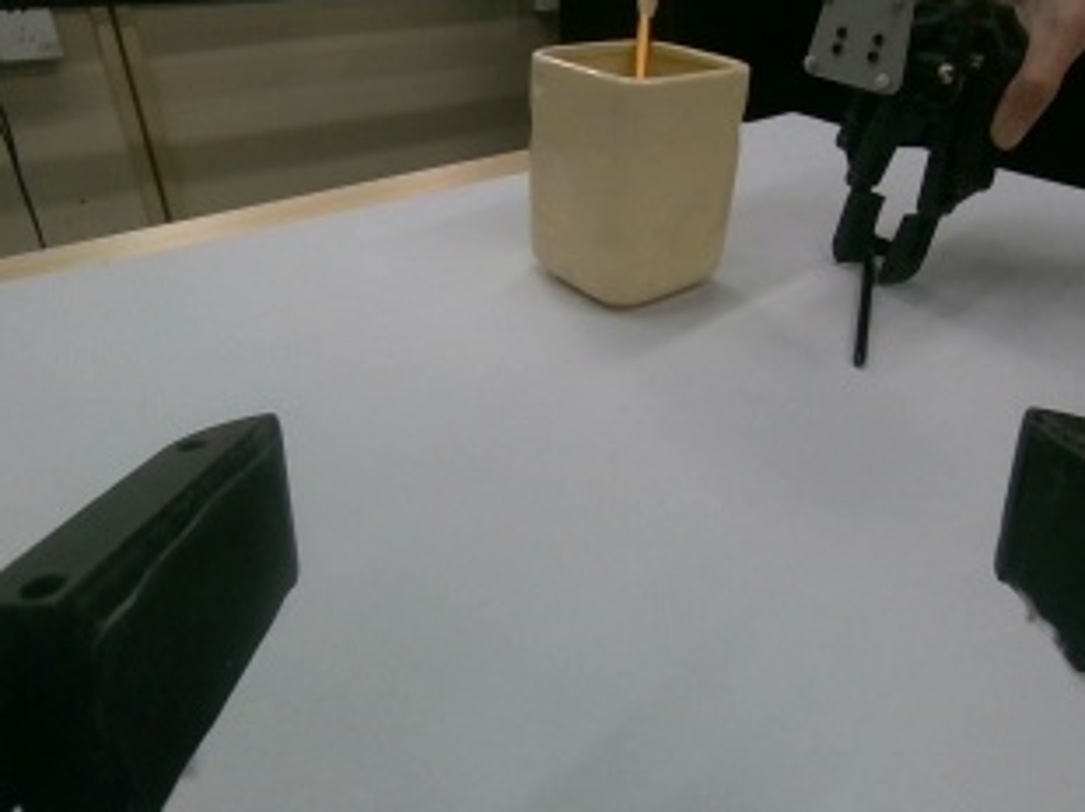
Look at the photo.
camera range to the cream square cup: 32 cm
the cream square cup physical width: 10 cm
